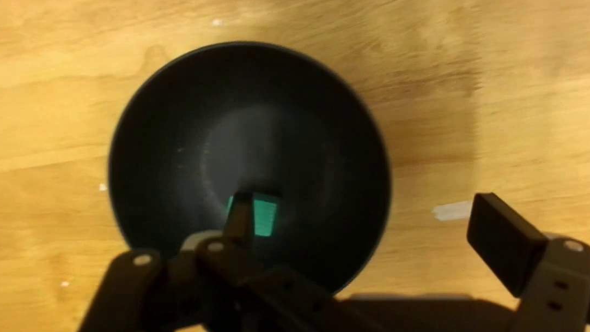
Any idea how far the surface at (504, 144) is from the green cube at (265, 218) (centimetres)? approximately 17.2 cm
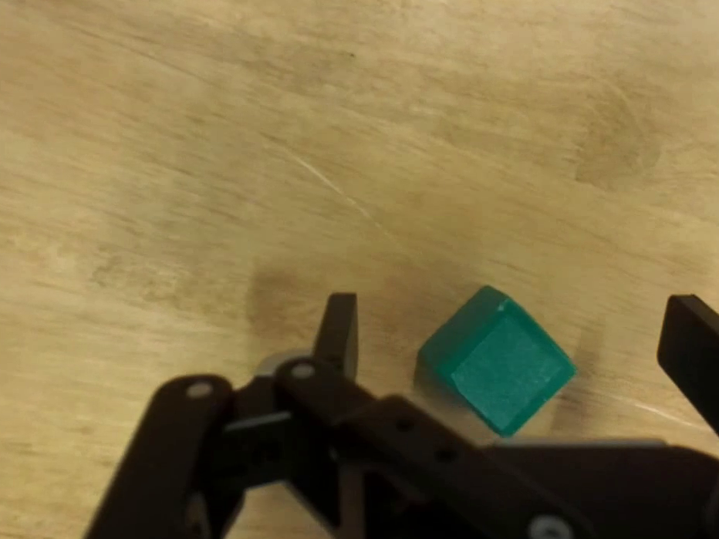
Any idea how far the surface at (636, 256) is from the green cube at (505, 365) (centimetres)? approximately 7.0 cm
